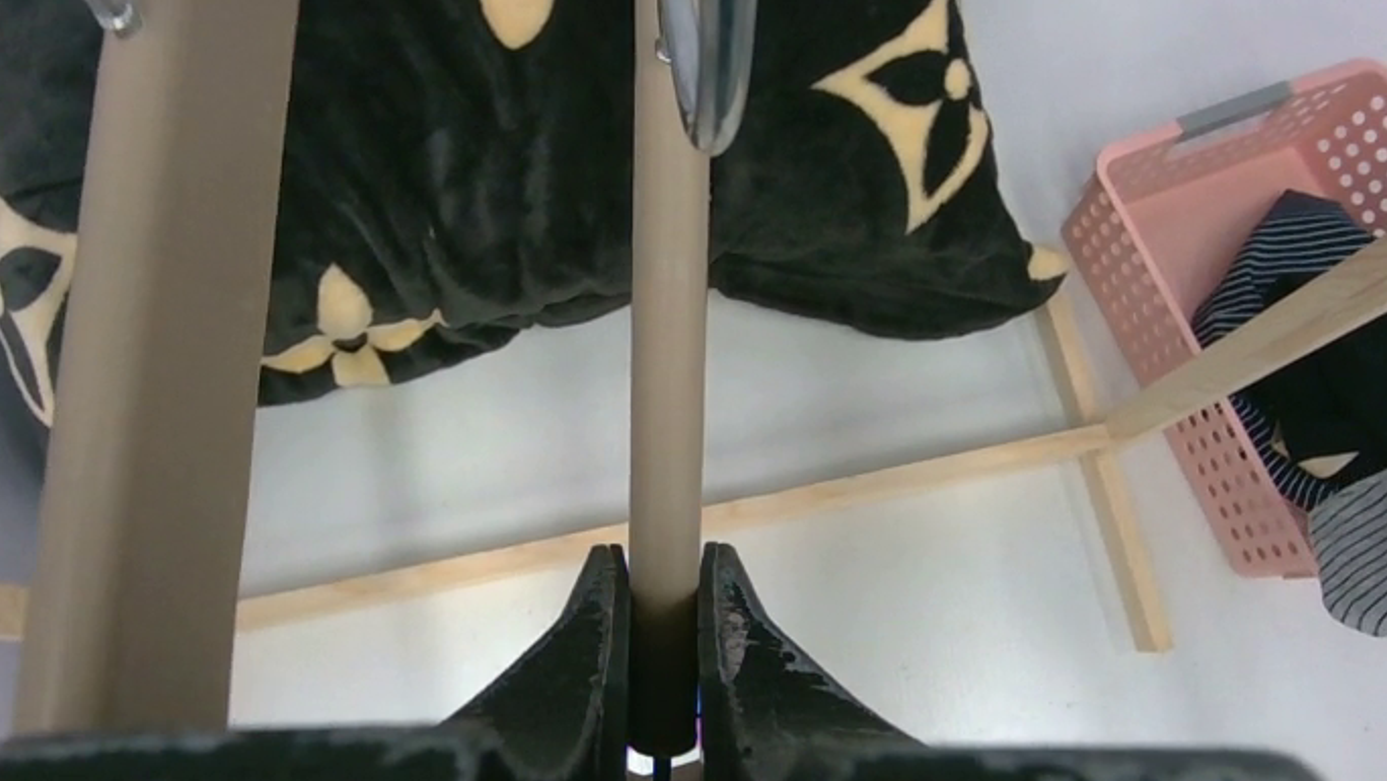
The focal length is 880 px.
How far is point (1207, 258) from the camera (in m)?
0.612
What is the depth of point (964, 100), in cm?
47.6
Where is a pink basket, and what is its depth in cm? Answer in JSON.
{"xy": [1323, 136], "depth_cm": 60.7}
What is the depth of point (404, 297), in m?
0.513
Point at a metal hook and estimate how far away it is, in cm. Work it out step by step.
Position in the image: (708, 37)
Edges: (664, 55), (751, 55)
Apparent size = 751 - 664 = 87 px
True size ≈ 1.0 cm
Depth = focal length * true size / apparent size = 880 * 1.0 / 87 = 10.1 cm
